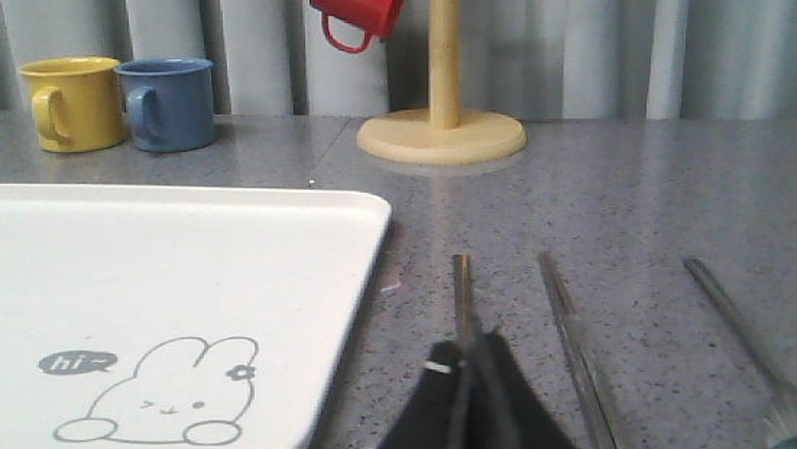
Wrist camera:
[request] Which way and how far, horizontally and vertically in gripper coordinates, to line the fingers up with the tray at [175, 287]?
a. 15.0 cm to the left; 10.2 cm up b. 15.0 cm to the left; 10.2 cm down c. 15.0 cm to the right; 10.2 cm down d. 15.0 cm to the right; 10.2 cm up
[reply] b. 15.0 cm to the left; 10.2 cm down
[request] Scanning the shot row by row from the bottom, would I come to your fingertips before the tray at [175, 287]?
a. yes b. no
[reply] a. yes
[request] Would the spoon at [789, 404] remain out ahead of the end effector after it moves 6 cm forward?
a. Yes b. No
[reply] a. Yes
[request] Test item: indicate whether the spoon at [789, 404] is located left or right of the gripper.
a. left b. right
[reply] b. right
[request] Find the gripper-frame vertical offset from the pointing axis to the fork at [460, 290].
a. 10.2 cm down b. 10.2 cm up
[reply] a. 10.2 cm down
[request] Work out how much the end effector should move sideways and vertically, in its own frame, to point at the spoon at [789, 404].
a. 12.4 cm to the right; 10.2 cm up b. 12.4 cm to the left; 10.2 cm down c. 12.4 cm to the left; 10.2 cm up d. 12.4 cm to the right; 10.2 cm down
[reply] d. 12.4 cm to the right; 10.2 cm down
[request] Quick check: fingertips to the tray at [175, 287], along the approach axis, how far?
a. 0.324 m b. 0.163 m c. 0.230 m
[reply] c. 0.230 m
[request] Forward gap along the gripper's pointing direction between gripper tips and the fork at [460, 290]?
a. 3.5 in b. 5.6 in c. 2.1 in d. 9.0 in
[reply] d. 9.0 in
